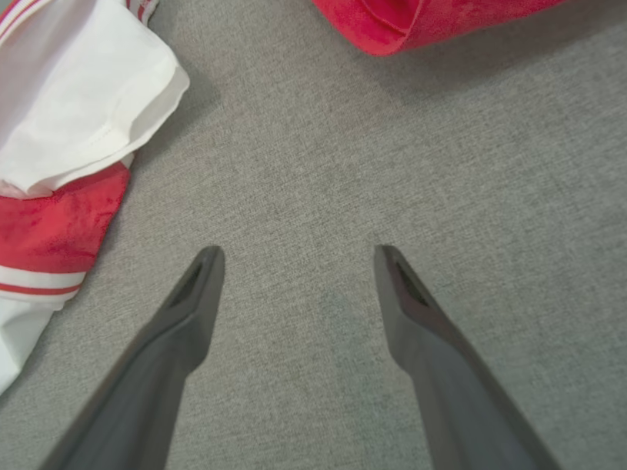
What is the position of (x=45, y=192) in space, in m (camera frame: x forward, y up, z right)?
(0.176, 0.021, -0.132)

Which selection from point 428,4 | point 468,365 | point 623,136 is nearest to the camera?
point 468,365

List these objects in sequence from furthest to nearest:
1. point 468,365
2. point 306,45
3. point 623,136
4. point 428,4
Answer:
point 306,45
point 623,136
point 428,4
point 468,365

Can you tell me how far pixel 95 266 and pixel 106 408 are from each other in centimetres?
14.8

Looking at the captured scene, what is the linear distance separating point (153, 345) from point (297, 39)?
0.150 meters

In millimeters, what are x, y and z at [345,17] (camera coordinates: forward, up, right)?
(131, 76, 11)

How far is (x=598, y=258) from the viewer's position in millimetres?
121

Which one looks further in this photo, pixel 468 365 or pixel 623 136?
pixel 623 136

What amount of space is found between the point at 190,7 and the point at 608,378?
0.802 feet

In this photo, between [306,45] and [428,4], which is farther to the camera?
[306,45]

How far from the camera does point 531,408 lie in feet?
0.405

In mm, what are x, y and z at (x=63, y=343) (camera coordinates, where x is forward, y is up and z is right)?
(186, -56, -129)

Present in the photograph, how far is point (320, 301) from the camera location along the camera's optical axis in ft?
0.482

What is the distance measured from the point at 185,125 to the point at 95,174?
0.050m

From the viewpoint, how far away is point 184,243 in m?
0.170

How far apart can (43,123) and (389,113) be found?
170 millimetres

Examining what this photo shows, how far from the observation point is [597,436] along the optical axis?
0.385 ft

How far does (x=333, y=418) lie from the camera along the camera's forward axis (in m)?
0.142

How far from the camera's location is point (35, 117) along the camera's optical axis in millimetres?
181

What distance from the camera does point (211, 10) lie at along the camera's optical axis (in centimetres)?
19.4

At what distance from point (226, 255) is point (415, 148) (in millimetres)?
88

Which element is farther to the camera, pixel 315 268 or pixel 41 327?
pixel 41 327

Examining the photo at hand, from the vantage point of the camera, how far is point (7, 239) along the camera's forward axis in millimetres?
162
